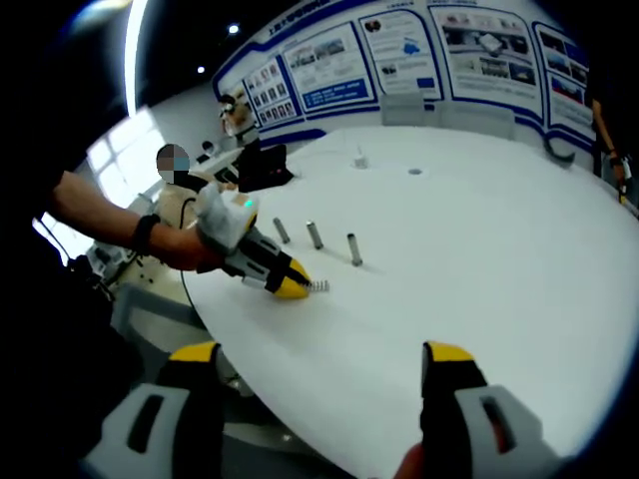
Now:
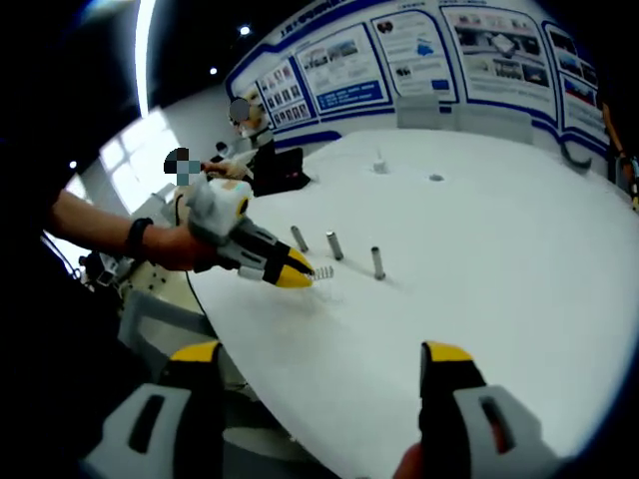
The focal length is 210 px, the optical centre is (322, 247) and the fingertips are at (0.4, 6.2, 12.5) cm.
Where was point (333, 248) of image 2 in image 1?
[313, 238]
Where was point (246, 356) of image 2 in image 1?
[242, 353]
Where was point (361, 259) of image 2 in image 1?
[341, 248]
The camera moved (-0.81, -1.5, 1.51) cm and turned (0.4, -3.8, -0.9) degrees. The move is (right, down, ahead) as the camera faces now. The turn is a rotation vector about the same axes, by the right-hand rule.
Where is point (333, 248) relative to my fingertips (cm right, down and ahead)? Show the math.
In image 1: (313, 238)
Lens distortion: small
Corrected for the turn = (313, 238) rotated by (-0.4, 3.8, 0.9) degrees = (327, 239)
Disparity in y = 239 − 248 = -9 px, too small to triangulate
Depth by eye ≈ 35.1 cm
Right of the camera = (x − centre x) × depth ÷ focal length = (333 − 322) × 35.1 ÷ 210 = 1.8 cm
Down from the camera = (y − centre y) × depth ÷ focal length = (248 − 247) × 35.1 ÷ 210 = 0.2 cm
Offset = (right, down, depth) − fingertips = (1.8, 0.2, 35.1) − (0.4, 6.2, 12.5) = (1.4, -6.0, 22.6) cm
Between the fingers? no
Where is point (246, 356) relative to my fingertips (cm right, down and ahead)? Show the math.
In image 1: (242, 353)
Lens distortion: too large to triangulate
Depth by eye ≈ 26.8 cm
Right of the camera ≈ -11.4 cm
Down from the camera ≈ 16.3 cm
Offset = (right, down, depth) − fingertips = (-11.4, 16.3, 26.8) − (0.4, 6.2, 12.5) = (-11.8, 10.1, 14.3) cm
Between the fingers? no
